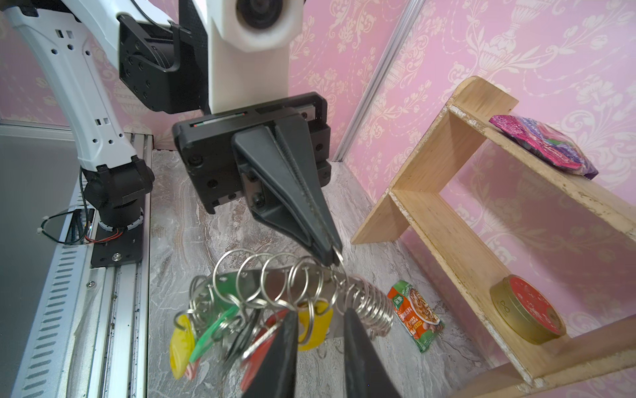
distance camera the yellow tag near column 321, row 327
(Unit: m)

0.106m.

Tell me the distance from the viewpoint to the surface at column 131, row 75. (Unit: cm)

20.7cm.

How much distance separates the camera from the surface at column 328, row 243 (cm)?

10.6cm.

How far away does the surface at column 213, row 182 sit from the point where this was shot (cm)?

14.5cm.

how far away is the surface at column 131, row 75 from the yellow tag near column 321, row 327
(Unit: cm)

26.1cm.

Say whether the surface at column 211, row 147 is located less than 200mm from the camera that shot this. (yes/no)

Yes.

